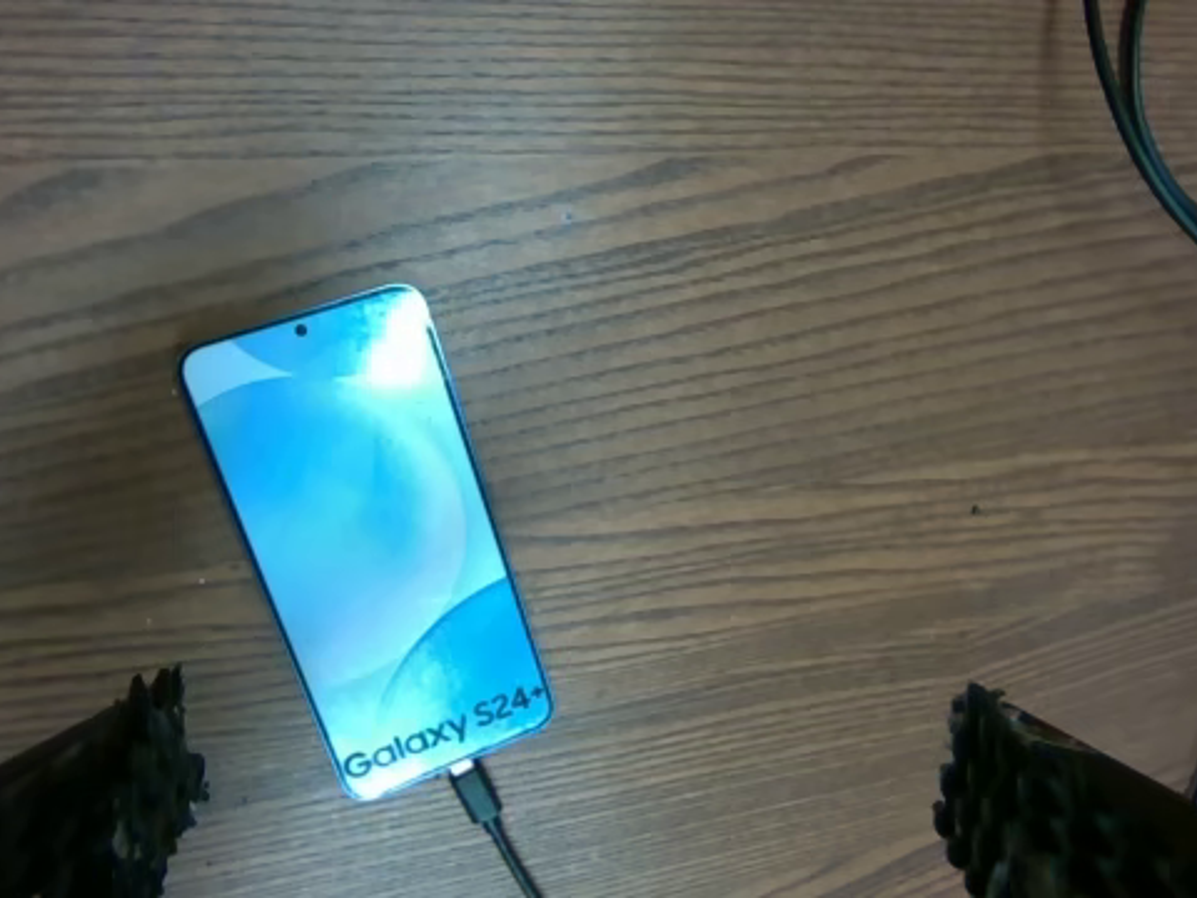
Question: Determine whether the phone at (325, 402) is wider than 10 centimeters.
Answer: nope

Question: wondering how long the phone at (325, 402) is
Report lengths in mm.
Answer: 155 millimeters

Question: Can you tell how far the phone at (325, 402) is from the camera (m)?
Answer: 0.244 meters

